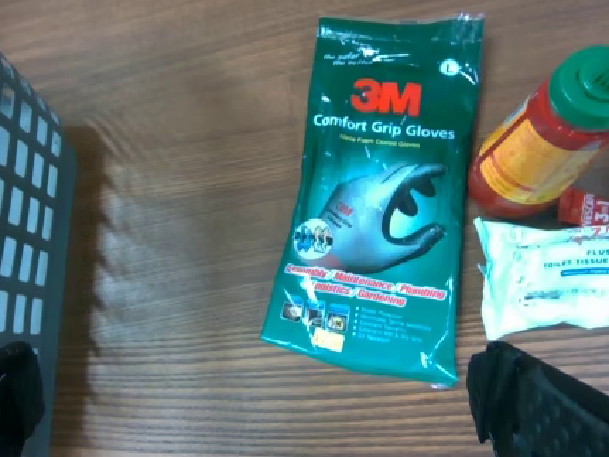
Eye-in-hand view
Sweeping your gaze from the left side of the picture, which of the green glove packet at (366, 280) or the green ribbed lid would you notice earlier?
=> The green glove packet.
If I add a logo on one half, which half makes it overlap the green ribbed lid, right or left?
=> Right.
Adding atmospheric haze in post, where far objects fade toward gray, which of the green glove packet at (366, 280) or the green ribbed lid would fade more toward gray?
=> The green glove packet.
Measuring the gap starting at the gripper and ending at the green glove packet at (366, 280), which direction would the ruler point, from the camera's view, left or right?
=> Right.
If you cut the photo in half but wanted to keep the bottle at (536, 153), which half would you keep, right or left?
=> Right.
